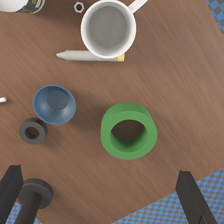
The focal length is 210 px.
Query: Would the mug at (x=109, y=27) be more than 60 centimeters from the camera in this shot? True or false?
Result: false
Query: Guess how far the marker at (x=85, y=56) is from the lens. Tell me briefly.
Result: It's roughly 38.8 centimeters from the lens.
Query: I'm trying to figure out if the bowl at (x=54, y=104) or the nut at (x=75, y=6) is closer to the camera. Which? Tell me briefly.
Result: The nut, by the look of it.
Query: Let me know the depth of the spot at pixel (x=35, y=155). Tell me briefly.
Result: It's roughly 49.6 centimeters from the lens.
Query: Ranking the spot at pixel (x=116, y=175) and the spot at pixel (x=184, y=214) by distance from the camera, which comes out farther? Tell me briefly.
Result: The spot at pixel (x=184, y=214) is deeper.
